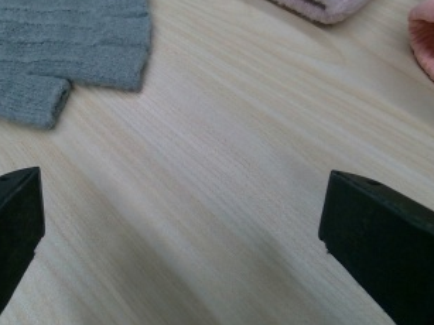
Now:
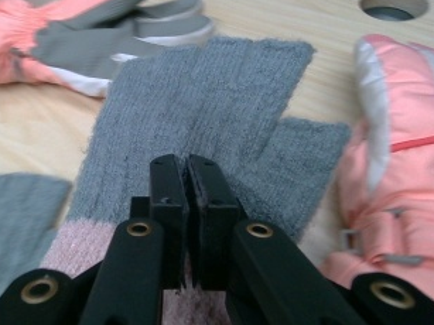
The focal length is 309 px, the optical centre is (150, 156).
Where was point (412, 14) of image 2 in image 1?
out of view
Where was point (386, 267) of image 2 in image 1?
out of view
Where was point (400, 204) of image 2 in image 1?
out of view
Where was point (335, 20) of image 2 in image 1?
out of view
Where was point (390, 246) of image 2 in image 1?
out of view
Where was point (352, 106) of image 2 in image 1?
out of view
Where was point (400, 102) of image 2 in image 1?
out of view
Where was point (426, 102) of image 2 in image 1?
out of view
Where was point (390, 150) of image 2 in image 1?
out of view
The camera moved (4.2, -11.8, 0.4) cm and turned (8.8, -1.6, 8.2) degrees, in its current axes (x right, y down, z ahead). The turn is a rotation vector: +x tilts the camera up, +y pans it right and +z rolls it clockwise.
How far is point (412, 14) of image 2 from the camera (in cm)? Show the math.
Match in image 1: out of view, so can't triangulate
Estimated depth ≈ 24.5 cm
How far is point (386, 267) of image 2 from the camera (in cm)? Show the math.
Match in image 1: out of view, so can't triangulate
Estimated depth ≈ 12.0 cm
